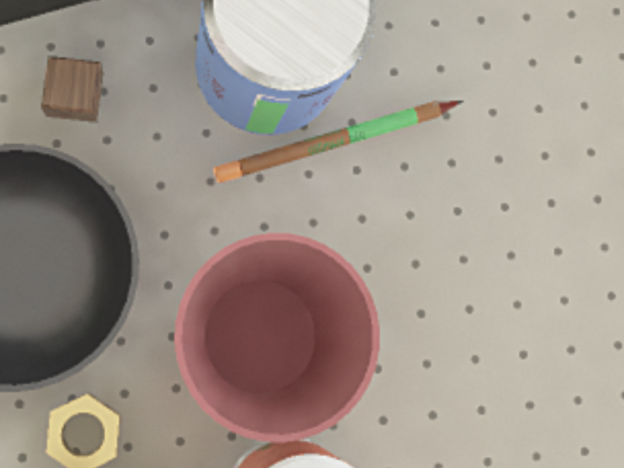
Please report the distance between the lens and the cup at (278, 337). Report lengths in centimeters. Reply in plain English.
The z-distance from the camera to the cup at (278, 337) is 54.7 cm.

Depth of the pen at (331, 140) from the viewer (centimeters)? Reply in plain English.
From the look of it, the pen at (331, 140) is 55.5 cm from the camera.

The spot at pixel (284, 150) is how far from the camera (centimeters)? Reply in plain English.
The photo places the spot at pixel (284, 150) at a depth of 55.1 cm.

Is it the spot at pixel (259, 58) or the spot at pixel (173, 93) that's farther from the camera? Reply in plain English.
Measured from the camera, the farther of the spot at pixel (259, 58) and the spot at pixel (173, 93) is the spot at pixel (173, 93).

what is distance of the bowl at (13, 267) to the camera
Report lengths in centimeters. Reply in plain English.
The depth at the bowl at (13, 267) is 53.2 cm.

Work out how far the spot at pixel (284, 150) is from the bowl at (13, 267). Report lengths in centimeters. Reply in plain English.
The spot at pixel (284, 150) and the bowl at (13, 267) sit about 14.5 cm from each other.

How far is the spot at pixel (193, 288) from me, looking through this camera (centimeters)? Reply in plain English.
The depth of the spot at pixel (193, 288) is 46.0 cm.

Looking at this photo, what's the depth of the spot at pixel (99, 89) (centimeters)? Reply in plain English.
The distance from the camera to the spot at pixel (99, 89) is 53.7 cm.

